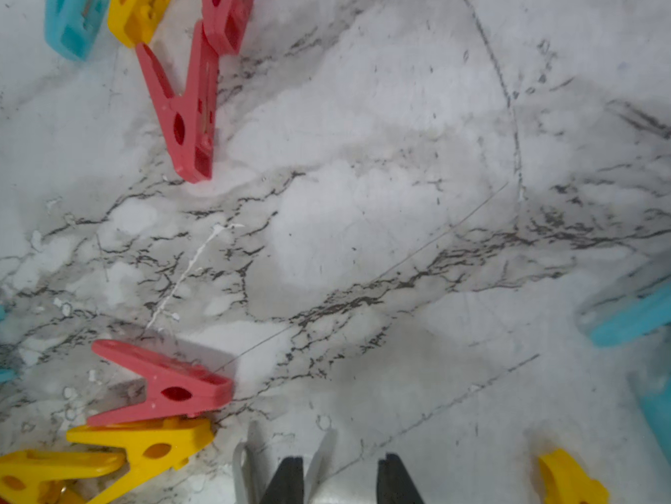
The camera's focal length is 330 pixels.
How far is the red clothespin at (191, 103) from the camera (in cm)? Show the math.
Actual size ≈ 2.3 cm
Edges: (157, 115), (216, 96)
Apparent size = √((216 - 157)² + (115 - 96)²) = 62 px
Depth = focal length · actual size / apparent size = 330 · 2.3 / 62 = 12.2 cm
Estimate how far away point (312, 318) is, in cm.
12.2
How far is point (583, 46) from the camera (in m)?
0.111
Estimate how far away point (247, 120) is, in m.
0.131
